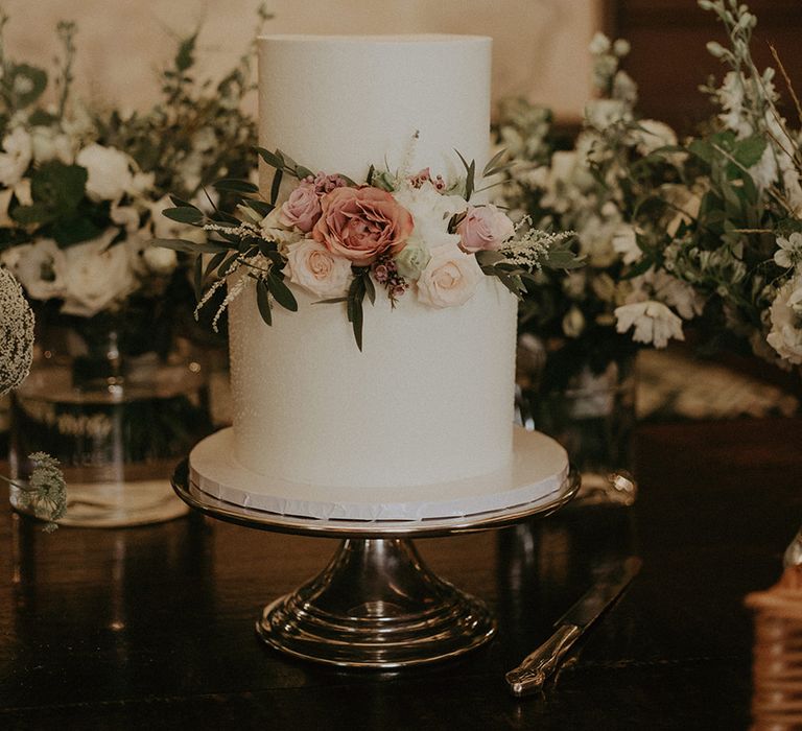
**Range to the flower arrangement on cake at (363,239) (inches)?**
55.6 inches or so.

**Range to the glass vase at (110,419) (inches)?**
71.4 inches or so.

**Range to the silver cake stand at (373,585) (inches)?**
61.0 inches or so.

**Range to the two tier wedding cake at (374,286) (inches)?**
57.0 inches or so.

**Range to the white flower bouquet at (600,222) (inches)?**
75.7 inches or so.

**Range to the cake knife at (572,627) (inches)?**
59.9 inches or so.

